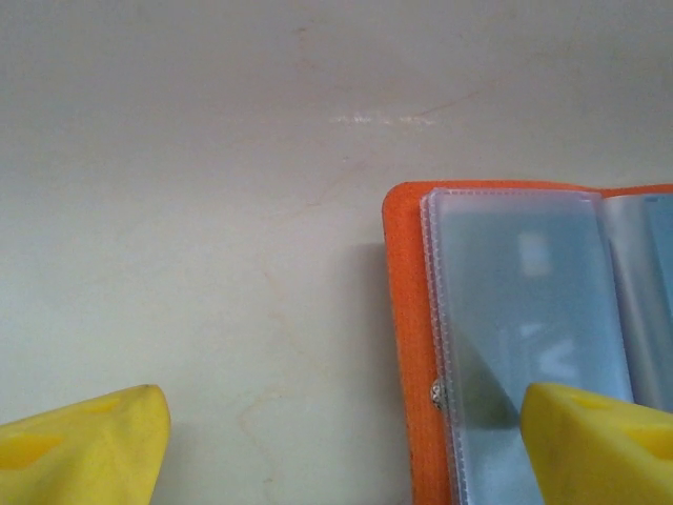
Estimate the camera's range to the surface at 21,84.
About 121 millimetres from the camera.

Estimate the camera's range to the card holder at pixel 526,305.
About 101 millimetres from the camera.

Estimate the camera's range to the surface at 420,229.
About 101 millimetres from the camera.

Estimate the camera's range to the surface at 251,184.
About 122 millimetres from the camera.

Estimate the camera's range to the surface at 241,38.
About 130 millimetres from the camera.

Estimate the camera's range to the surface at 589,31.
About 141 millimetres from the camera.

